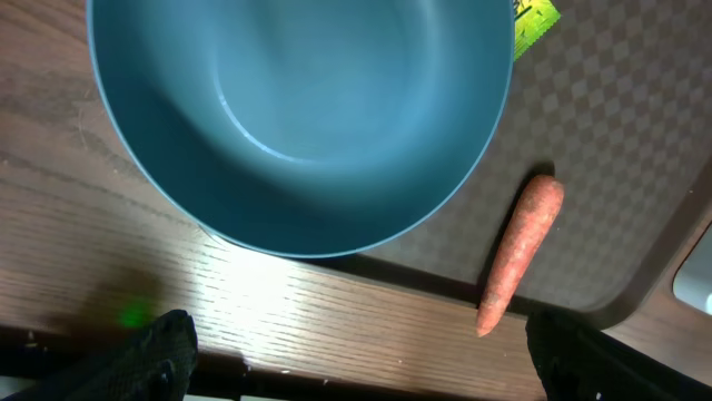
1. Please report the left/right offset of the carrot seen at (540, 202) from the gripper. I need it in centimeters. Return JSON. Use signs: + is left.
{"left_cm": -13.2}
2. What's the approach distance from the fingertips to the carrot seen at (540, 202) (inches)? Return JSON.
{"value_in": 6.4}
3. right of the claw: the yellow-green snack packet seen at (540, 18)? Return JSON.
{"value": true}
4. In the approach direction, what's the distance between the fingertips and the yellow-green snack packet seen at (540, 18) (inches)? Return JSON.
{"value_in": 7.3}
